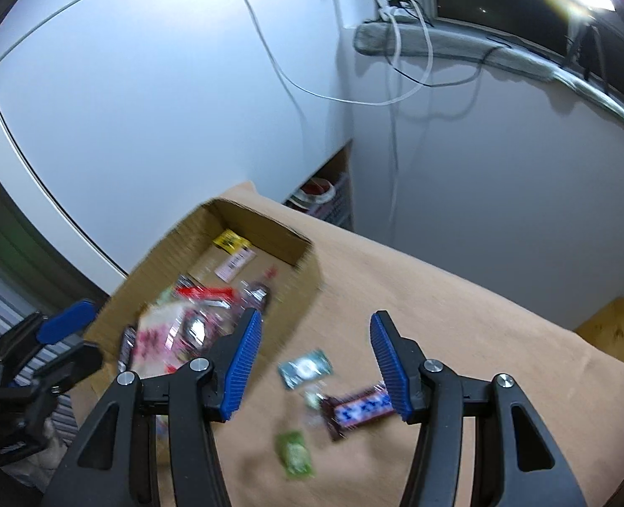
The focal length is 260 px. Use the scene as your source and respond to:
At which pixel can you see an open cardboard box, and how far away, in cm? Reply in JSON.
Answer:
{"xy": [303, 287], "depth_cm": 22.1}

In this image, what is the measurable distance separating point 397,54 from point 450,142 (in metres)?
0.23

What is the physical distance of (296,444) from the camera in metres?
0.17

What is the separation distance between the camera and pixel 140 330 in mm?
220

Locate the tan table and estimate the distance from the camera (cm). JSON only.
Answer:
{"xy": [457, 312], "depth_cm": 21.9}

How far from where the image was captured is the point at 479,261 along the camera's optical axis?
67.3 centimetres

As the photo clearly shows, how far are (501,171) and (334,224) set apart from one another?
547mm

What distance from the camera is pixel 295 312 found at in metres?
0.23

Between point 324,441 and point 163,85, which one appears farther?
point 163,85

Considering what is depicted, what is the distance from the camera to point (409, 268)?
0.26 meters

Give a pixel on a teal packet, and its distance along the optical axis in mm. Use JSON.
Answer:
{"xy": [305, 369], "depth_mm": 213}

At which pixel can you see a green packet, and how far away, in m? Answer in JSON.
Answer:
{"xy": [294, 454], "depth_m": 0.168}

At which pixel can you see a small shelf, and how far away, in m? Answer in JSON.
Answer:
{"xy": [328, 194], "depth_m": 0.709}

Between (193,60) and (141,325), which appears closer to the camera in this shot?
(141,325)

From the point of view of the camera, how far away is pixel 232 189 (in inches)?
16.26

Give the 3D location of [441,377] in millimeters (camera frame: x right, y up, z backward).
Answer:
(40, -39, -66)

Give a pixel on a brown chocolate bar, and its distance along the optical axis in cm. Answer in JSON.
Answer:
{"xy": [357, 410], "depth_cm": 17.2}

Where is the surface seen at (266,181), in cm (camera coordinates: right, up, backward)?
(-8.8, 14.0, -48.6)

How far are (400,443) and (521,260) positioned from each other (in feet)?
2.17

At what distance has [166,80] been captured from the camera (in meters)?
0.24

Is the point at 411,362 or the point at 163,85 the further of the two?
the point at 163,85

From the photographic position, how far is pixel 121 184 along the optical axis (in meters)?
0.26

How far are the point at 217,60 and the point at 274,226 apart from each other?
276 mm
